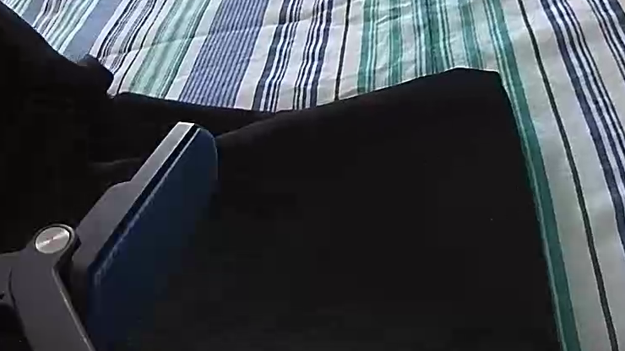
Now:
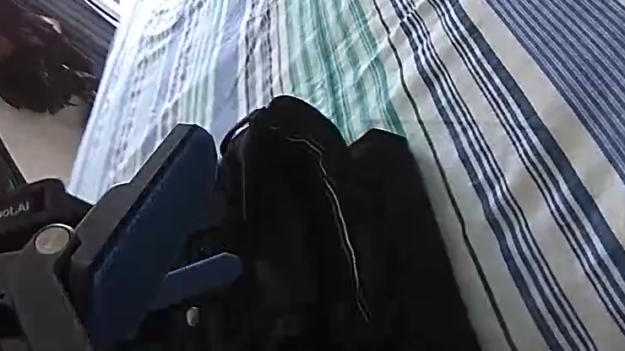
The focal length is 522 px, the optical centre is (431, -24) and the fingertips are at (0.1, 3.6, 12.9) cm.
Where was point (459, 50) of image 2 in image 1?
[604, 31]
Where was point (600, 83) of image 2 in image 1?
out of view
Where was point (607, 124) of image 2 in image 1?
out of view
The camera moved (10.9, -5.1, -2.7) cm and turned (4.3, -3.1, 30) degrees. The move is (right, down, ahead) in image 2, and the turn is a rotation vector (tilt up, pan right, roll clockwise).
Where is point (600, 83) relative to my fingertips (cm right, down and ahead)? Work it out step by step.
Same point in image 1: out of view, so can't triangulate
Depth ≈ 22.7 cm
Right of the camera ≈ 7.8 cm
Down from the camera ≈ 4.9 cm
Offset = (right, down, depth) - fingertips = (7.8, 4.9, 22.7) - (0.1, 3.6, 12.9) = (7.7, 1.3, 9.8) cm
Between the fingers? no
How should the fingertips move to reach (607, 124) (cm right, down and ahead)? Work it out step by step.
Same point in image 1: out of view, so can't triangulate
Depth ≈ 21.0 cm
Right of the camera ≈ 7.6 cm
Down from the camera ≈ 6.4 cm
Offset = (right, down, depth) - fingertips = (7.6, 6.4, 21.0) - (0.1, 3.6, 12.9) = (7.5, 2.8, 8.1) cm
Between the fingers? no
